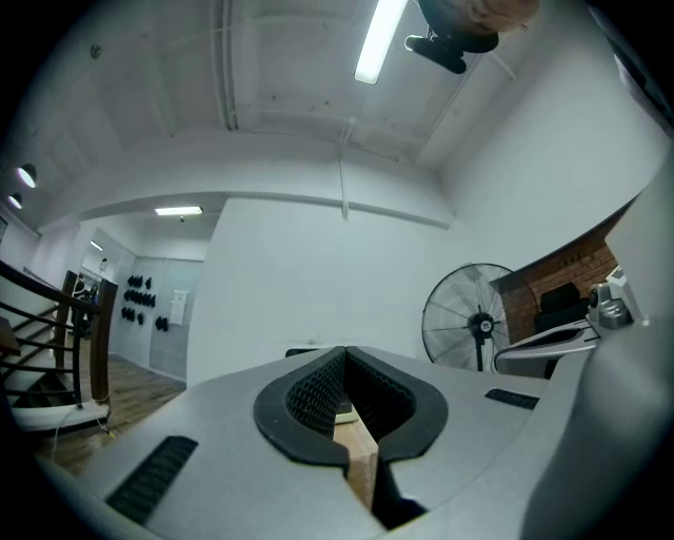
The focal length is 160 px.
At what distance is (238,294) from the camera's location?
0.891 meters

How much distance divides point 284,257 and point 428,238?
133.6 cm

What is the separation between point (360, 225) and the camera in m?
1.312

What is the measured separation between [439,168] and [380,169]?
104.6 centimetres

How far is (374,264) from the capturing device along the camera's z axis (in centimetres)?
119.9

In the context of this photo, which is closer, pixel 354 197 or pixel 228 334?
pixel 228 334

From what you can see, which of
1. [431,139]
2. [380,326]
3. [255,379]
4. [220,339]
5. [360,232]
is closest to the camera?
[255,379]

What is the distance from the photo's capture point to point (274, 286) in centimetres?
96.7

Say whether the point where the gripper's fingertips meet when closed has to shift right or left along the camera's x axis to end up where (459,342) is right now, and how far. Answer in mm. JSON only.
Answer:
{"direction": "right", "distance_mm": 776}

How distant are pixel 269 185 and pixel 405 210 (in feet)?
4.216

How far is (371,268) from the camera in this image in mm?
1180

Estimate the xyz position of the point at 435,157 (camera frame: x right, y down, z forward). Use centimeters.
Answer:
(130.1, -151.9, 173.5)

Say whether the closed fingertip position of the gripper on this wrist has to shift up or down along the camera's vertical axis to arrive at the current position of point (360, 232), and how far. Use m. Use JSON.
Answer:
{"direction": "up", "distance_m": 0.348}

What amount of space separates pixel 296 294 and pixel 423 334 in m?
0.868

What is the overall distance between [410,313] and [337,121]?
89.07 inches

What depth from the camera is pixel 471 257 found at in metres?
1.436

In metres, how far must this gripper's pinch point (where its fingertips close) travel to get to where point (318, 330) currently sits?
0.893

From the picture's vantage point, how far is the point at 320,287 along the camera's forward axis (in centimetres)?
103.5

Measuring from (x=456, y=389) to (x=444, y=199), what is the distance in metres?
2.331

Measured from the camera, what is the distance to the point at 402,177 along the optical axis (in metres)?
1.674

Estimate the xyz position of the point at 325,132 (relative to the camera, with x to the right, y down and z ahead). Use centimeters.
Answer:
(-18.2, -171.8, 164.9)

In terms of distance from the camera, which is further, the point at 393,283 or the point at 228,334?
the point at 393,283

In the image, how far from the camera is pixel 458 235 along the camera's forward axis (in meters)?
1.565

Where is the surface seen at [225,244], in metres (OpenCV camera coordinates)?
(-0.813, -0.173, 0.987)

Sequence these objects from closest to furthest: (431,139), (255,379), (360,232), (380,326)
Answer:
1. (255,379)
2. (380,326)
3. (360,232)
4. (431,139)

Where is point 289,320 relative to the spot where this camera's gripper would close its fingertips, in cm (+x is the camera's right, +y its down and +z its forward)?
(-31.7, 25.9, 80.2)

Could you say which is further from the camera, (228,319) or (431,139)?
(431,139)
